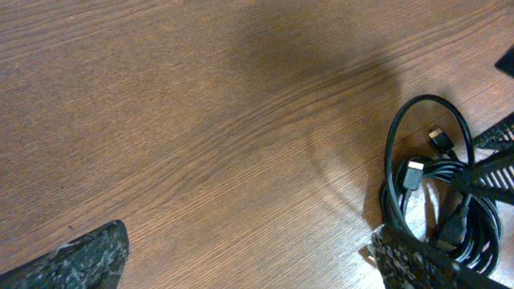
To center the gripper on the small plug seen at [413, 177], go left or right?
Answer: right
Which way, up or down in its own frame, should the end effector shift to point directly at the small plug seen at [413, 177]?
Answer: down
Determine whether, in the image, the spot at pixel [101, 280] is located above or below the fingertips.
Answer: below
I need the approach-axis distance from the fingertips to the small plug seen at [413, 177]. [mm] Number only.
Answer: 139
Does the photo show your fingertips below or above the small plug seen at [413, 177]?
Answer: below
